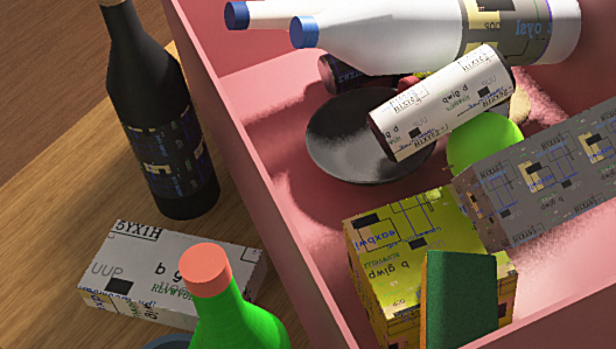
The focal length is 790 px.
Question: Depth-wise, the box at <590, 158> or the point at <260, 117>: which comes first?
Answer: The box at <590, 158>.

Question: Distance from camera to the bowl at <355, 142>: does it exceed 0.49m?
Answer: Yes.

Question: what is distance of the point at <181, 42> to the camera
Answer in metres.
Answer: 0.896m.

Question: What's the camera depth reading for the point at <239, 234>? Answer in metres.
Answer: 0.887m.

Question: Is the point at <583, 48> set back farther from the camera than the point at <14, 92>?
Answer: No.

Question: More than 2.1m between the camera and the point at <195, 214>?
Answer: No.

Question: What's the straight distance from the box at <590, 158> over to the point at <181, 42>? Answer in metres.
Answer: 0.483m.

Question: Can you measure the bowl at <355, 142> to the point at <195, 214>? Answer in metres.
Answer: 0.206m.

